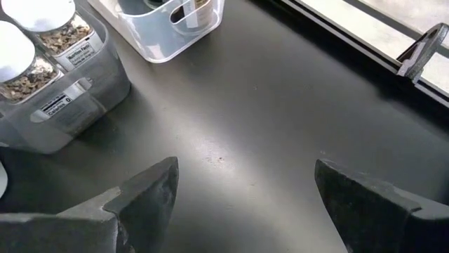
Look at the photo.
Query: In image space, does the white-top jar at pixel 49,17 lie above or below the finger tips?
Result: above
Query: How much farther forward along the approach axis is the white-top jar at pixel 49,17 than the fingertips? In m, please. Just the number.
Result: 0.096
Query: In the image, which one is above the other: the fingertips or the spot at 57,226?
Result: the fingertips
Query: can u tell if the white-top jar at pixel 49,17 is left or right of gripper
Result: left
